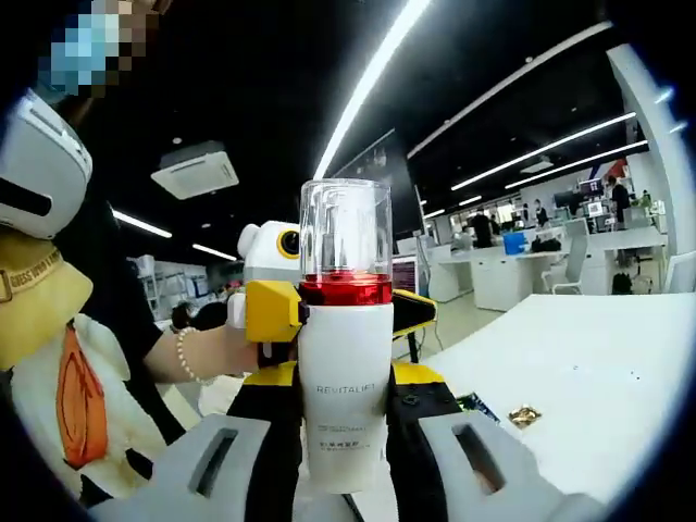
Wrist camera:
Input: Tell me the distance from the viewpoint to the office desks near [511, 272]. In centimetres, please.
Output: 217.5 cm from the camera.
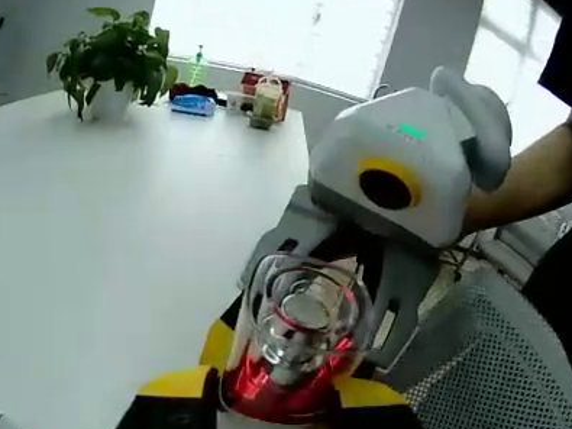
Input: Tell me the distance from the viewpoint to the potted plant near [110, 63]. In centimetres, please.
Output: 61.2 cm from the camera.
